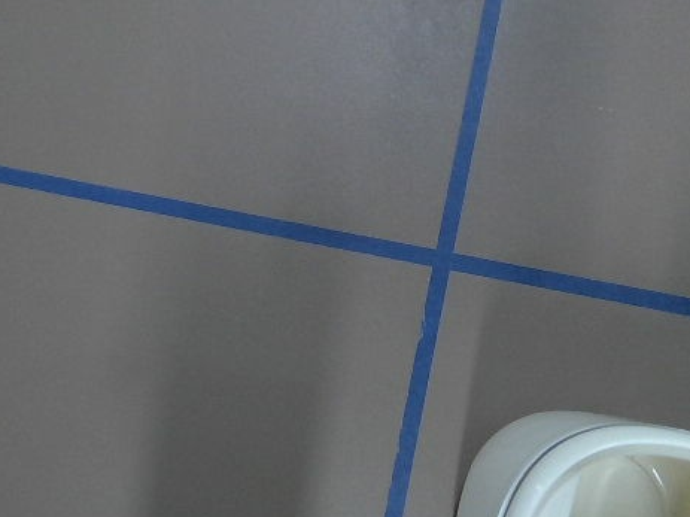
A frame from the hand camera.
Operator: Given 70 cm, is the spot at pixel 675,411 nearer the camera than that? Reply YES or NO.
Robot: YES
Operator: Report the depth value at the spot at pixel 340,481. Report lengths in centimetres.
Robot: about 37.8 cm
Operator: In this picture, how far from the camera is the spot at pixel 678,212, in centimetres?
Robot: about 39.2 cm
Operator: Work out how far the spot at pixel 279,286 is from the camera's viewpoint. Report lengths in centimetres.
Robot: about 39.4 cm
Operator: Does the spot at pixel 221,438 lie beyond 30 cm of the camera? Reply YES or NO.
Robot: YES
